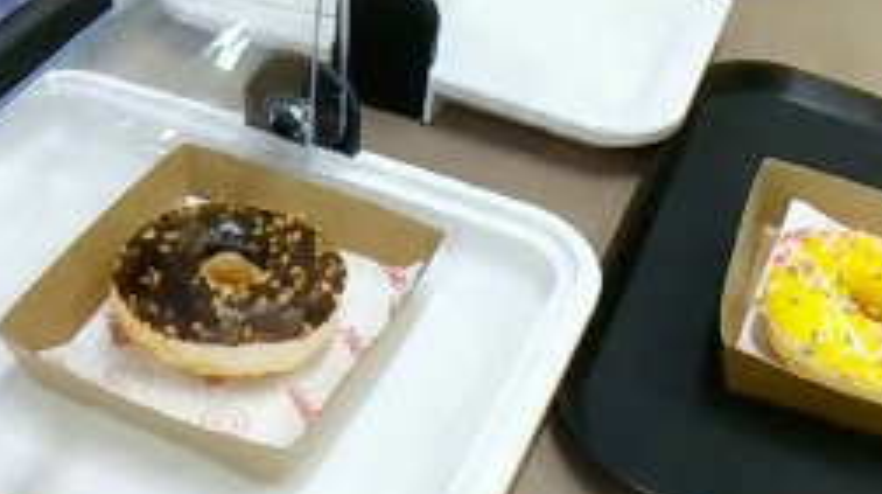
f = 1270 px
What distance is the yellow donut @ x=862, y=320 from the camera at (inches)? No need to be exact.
Approx. 20 inches
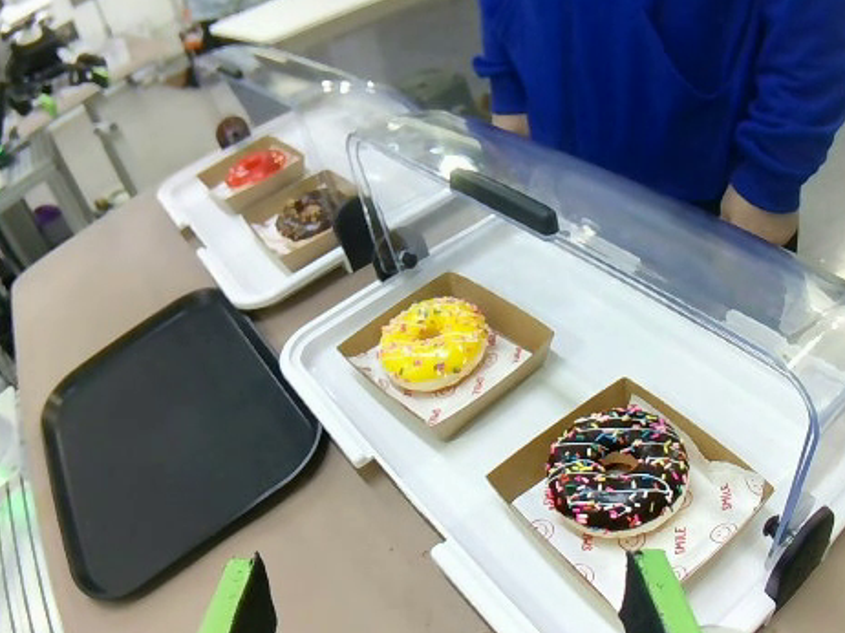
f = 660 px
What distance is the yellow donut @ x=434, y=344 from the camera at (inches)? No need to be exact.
Approx. 21 inches
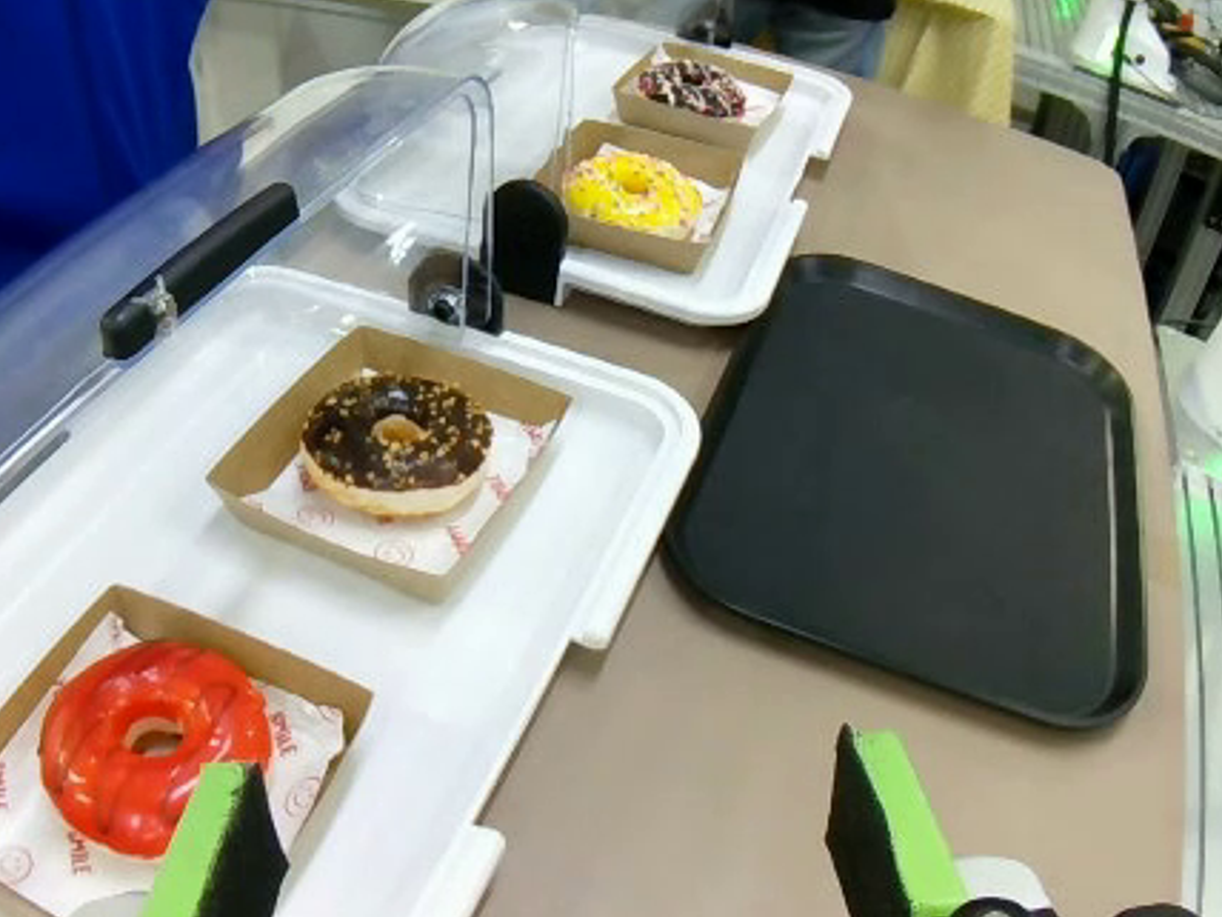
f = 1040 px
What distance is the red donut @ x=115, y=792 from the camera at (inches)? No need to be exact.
Approx. 14 inches
